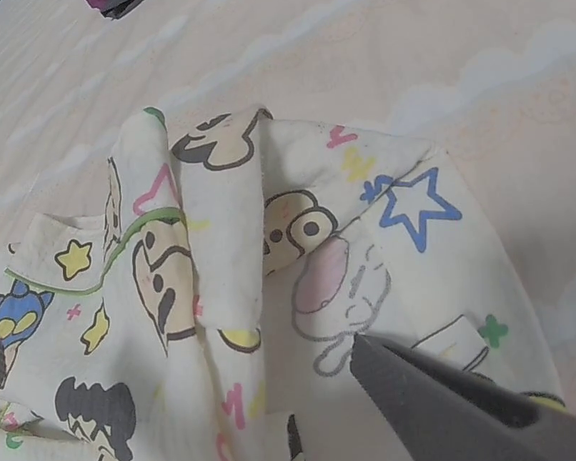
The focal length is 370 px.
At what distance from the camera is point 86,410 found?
0.107 m

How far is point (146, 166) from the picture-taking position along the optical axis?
10.4cm

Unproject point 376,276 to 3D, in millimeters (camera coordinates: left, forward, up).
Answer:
(-28, 119, -14)

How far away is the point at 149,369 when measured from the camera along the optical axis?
10.2cm

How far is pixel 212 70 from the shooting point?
18.8 cm

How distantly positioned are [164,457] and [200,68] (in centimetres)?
18.6

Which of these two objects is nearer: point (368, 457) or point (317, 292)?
point (368, 457)

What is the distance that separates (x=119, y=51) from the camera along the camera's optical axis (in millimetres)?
245

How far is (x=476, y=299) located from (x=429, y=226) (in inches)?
1.00

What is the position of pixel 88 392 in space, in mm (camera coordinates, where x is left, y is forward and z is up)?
(63, 109, -58)

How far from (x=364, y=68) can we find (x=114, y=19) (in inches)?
10.11

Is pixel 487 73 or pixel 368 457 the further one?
pixel 487 73

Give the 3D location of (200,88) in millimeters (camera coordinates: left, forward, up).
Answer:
(45, 188, 77)

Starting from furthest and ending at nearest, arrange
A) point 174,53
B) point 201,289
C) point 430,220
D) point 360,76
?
point 174,53
point 360,76
point 430,220
point 201,289

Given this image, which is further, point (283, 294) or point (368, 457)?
point (283, 294)

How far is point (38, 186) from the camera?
0.227 m

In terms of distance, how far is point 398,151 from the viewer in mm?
121

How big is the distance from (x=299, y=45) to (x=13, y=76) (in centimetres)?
43.3

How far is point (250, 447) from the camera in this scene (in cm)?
8.8

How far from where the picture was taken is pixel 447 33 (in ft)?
0.440

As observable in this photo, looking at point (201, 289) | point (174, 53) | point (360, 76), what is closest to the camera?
point (201, 289)

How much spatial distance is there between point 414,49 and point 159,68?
6.13 inches

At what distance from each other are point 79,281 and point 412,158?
154 mm
